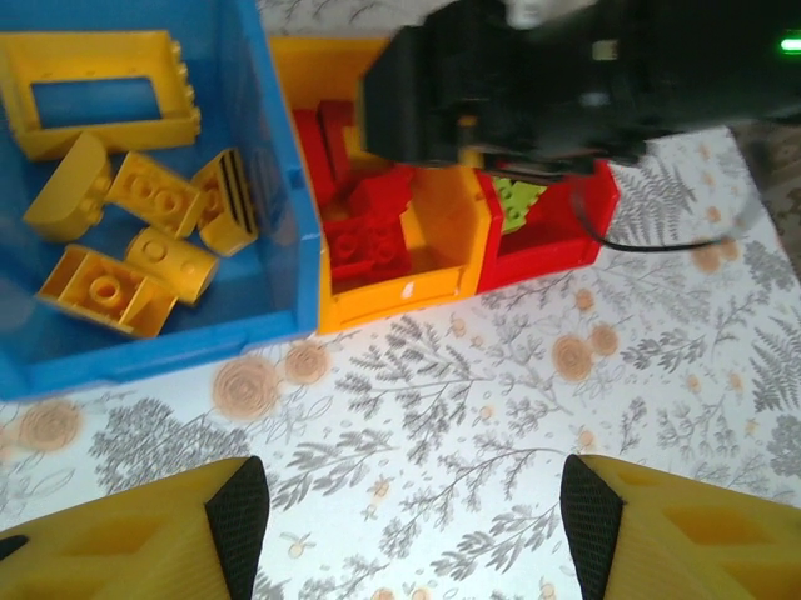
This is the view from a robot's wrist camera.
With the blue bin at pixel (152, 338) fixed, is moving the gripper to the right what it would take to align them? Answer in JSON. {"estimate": false}
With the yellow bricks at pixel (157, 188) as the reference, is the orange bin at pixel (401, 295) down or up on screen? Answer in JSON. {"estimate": "down"}
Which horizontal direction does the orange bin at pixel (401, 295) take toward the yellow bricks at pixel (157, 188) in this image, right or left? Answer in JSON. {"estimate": "left"}
